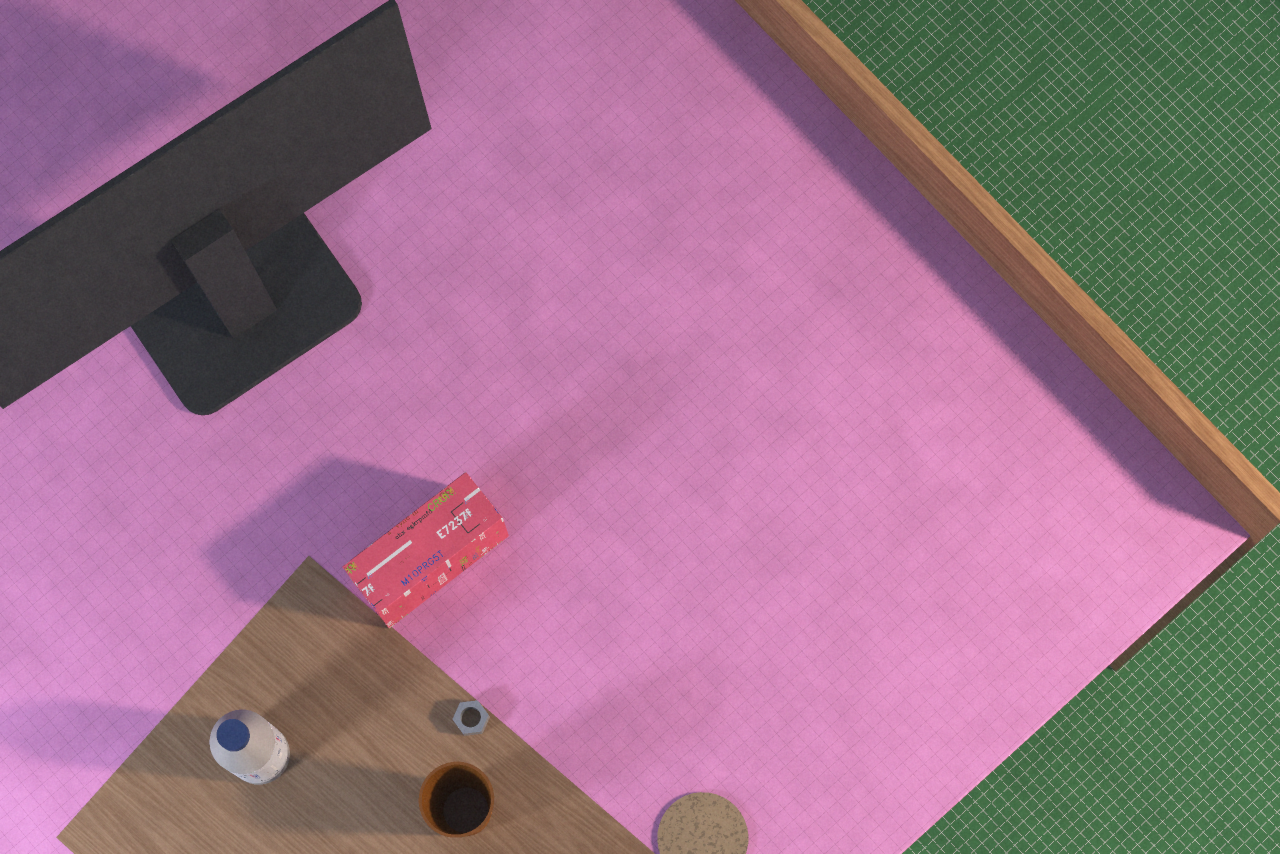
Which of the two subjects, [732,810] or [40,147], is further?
[40,147]

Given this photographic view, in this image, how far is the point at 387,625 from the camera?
261.4 centimetres

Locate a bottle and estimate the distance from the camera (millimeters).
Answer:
[249, 747], 2465 millimeters

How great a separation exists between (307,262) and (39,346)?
0.350m

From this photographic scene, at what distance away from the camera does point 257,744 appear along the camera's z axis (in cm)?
247.3

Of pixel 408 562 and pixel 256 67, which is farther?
pixel 256 67

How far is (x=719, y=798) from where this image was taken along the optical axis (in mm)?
2580

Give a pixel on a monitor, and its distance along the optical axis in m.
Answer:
(211,226), 2.447 m

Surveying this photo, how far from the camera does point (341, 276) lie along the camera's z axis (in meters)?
2.715

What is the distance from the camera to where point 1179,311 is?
363.3 cm

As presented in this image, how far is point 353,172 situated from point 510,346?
0.851 ft

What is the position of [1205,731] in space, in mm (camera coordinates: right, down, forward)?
(773, 416, 3488)

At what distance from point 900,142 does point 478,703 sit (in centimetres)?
72.9

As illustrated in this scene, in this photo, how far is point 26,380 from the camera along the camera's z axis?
8.282ft

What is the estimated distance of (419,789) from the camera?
102.05 inches

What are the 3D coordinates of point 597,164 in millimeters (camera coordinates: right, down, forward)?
(-46, -283, 2751)

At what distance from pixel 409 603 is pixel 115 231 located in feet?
1.647

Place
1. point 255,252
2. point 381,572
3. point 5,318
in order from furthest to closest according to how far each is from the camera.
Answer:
point 255,252, point 381,572, point 5,318

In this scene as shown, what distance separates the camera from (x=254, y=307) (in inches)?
104.72
